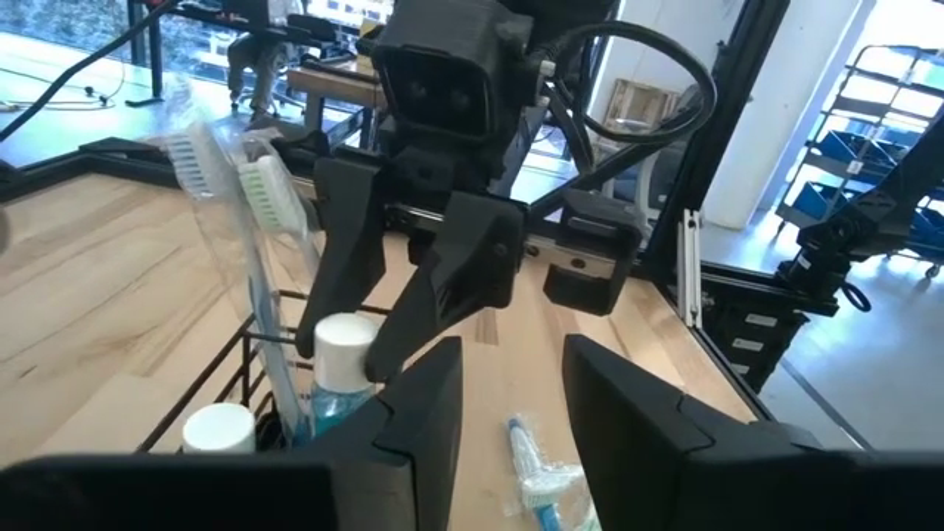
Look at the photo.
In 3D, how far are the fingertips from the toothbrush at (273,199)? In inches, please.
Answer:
About 4.5 inches.
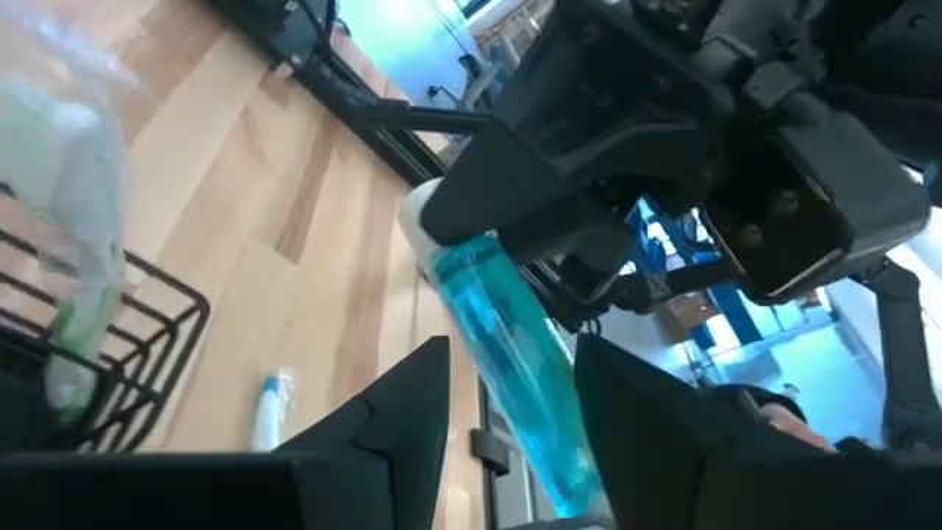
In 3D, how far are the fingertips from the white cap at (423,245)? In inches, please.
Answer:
About 1.5 inches.
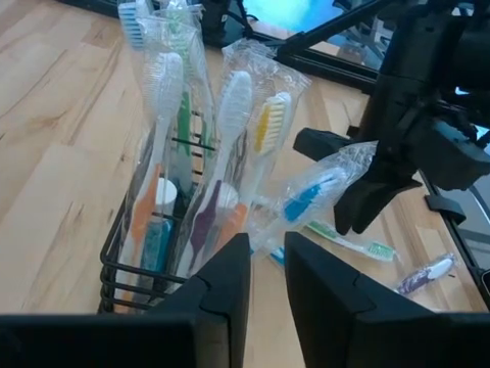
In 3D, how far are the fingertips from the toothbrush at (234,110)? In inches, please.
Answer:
About 2.8 inches.
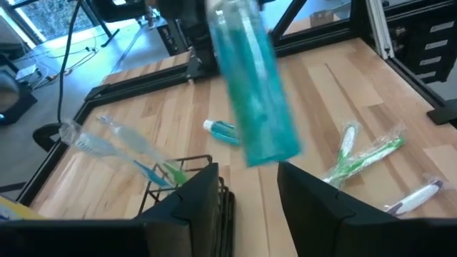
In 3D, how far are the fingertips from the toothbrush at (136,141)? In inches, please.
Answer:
About 4.9 inches.
